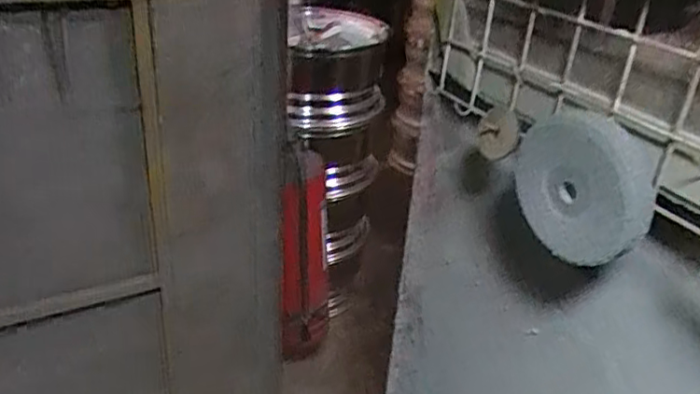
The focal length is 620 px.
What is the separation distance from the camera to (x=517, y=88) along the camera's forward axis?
1.919 ft

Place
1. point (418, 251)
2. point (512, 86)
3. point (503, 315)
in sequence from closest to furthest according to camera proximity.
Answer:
1. point (512, 86)
2. point (503, 315)
3. point (418, 251)

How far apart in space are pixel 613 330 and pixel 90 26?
84.3 centimetres

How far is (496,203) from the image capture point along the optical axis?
675 mm

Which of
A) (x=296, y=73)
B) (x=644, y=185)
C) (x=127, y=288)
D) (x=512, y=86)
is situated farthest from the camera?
(x=296, y=73)

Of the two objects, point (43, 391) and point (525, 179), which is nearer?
point (525, 179)

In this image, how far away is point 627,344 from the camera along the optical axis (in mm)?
564

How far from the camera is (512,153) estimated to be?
57.6 cm

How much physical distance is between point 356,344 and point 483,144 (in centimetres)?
142.3

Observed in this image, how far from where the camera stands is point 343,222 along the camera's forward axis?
1.902 metres

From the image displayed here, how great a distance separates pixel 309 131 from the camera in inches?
71.61

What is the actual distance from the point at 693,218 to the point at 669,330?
13.0 centimetres

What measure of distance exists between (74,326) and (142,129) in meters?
0.420

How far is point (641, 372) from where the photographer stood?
560 millimetres

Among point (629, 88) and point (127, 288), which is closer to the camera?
point (629, 88)

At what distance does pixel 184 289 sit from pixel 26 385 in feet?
1.158

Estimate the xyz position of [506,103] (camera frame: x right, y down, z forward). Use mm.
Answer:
(149, -89, 593)

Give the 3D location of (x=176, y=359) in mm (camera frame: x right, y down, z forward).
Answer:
(-388, 365, 1400)

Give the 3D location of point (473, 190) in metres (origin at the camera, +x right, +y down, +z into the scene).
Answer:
(0.140, -0.007, 0.707)

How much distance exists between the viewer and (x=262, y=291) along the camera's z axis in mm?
1406

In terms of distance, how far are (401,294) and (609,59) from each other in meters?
0.454

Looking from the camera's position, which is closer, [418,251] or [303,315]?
[418,251]

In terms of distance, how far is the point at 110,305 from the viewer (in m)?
1.246
